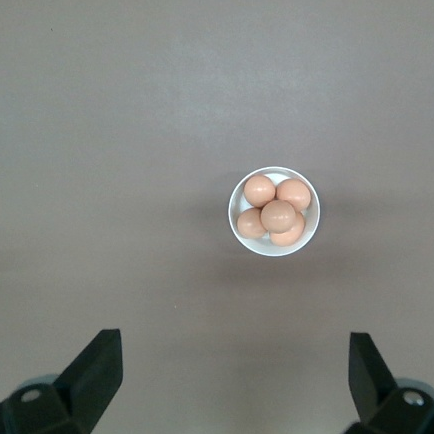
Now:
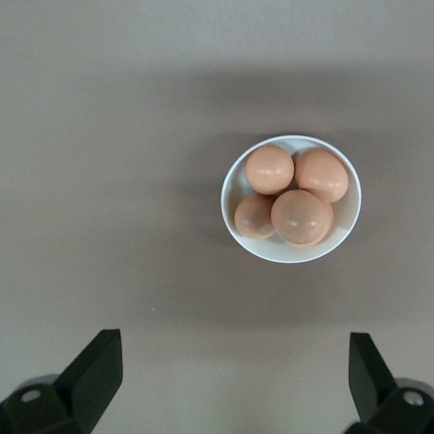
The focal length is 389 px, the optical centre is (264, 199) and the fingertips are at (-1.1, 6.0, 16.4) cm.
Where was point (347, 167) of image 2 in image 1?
[309, 187]
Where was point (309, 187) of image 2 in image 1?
[285, 199]
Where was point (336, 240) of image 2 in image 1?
[306, 237]
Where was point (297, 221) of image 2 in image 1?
[276, 215]
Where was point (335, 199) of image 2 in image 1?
[302, 207]
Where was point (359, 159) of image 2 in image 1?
[319, 187]
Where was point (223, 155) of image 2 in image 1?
[230, 186]
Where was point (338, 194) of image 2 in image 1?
[304, 204]
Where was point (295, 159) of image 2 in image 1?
[277, 186]
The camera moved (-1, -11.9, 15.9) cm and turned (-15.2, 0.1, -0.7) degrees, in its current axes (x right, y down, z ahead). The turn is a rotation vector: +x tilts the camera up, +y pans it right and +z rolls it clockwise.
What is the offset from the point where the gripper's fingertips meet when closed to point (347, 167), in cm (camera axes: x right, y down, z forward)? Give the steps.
Match in image 1: (309, 187)
Lens distortion: small
With the camera's turn undone = (309, 187) rotated by (15.2, -0.1, 0.7) degrees = (311, 81)
Disparity in y = 81 - 167 = -86 px
Pixels from centre = 81 - 199 = -118 px
Depth = (focal length * move down - pixels from centre * move ahead) / disparity = (389 * (-11.9) - (-118) * 15.9) / (-86) = (-4629.1 - (-1876.2)) / (-86) = -2752.9 / (-86) = 32.0 cm
Right of the camera = (x - centre x) * depth / focal length = (347 - 264) * 32.0 / 389 = 6.8 cm
Down from the camera = (y - centre y) * depth / focal length = (167 - 199) * 32.0 / 389 = -2.6 cm
Offset = (right, down, depth) - fingertips = (6.8, -2.6, 32.0) - (-1.1, 6.0, 16.4) = (7.9, -8.6, 15.6) cm
Between the fingers? no
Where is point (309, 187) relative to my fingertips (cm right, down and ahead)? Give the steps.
Match in image 1: (285, 199)
Lens distortion: small
With the camera's turn undone = (285, 199) rotated by (15.2, -0.1, 0.7) degrees = (286, 94)
Disparity in y = 94 - 187 = -93 px
Pixels from centre = 94 - 199 = -105 px
Depth = (focal length * move down - pixels from centre * move ahead) / disparity = (389 * (-11.9) - (-105) * 15.9) / (-93) = (-4629.1 - (-1669.5)) / (-93) = -2959.6 / (-93) = 31.8 cm
Right of the camera = (x - centre x) * depth / focal length = (309 - 264) * 31.8 / 389 = 3.7 cm
Down from the camera = (y - centre y) * depth / focal length = (187 - 199) * 31.8 / 389 = -1.0 cm
Offset = (right, down, depth) - fingertips = (3.7, -1.0, 31.8) - (-1.1, 6.0, 16.4) = (4.8, -7.0, 15.4) cm
Between the fingers? no
